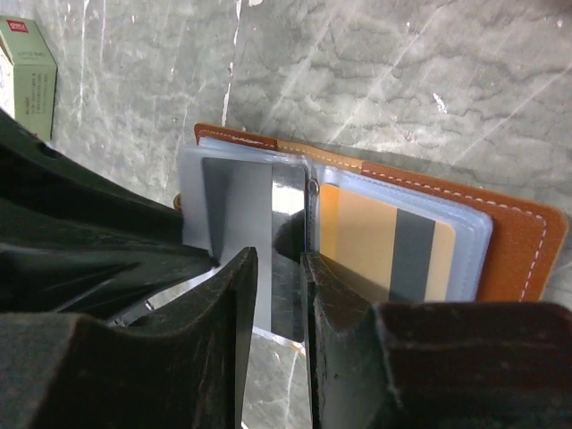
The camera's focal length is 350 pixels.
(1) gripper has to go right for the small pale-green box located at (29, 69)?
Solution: No
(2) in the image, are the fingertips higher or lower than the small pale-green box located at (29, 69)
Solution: Lower
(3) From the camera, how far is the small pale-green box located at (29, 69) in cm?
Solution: Roughly 29.8 centimeters
